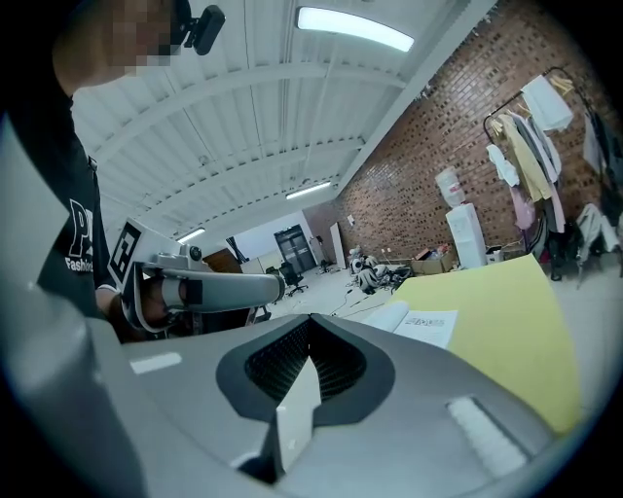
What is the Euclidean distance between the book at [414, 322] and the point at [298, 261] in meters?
About 6.23 m
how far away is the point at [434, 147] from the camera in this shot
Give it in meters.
About 1.46 m
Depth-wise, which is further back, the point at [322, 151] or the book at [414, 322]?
The point at [322, 151]
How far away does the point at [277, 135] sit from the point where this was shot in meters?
About 1.93 m
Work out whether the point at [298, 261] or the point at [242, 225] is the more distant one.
The point at [298, 261]
